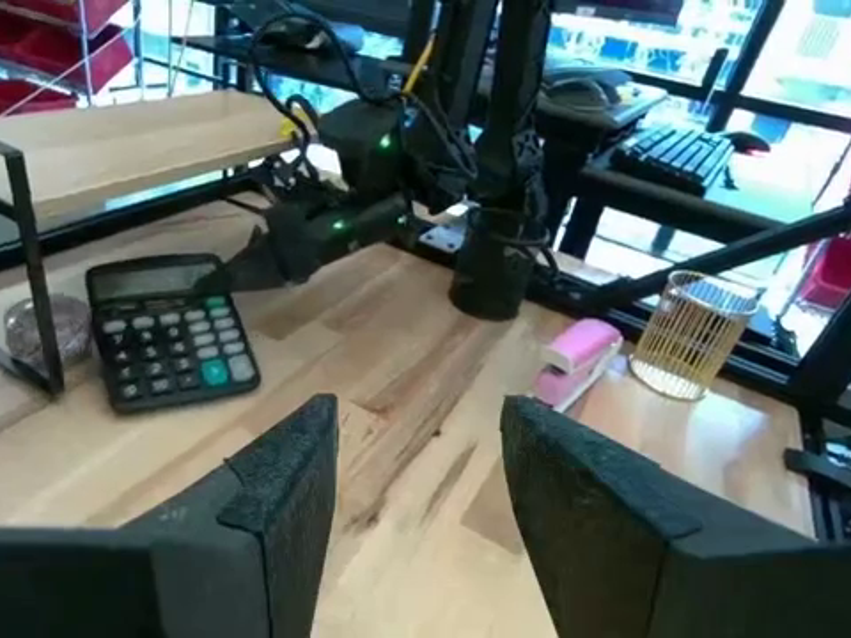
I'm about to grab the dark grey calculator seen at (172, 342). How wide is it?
12.0cm.

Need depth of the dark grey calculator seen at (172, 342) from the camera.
48.4cm.

